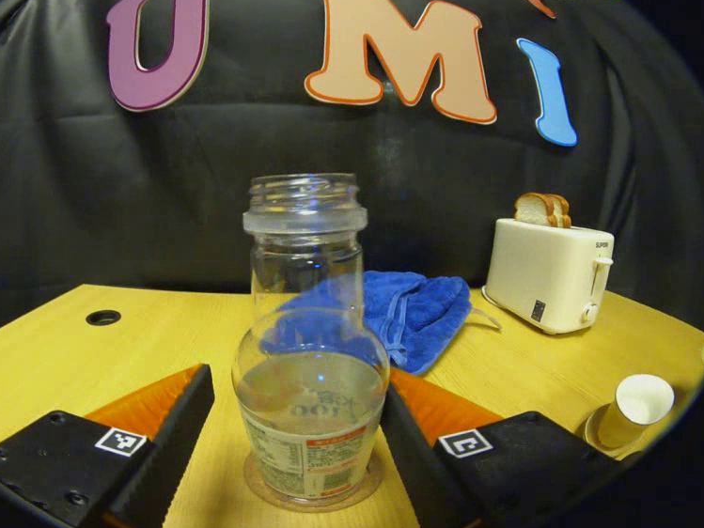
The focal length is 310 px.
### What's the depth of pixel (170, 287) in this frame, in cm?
41.4 centimeters

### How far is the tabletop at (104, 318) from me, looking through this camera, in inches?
11.8 inches

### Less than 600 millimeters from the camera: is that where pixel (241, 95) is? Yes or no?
yes

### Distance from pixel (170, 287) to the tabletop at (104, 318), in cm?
13.1 centimeters

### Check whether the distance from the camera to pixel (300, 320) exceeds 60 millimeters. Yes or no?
yes

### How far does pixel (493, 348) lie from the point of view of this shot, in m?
0.329 meters

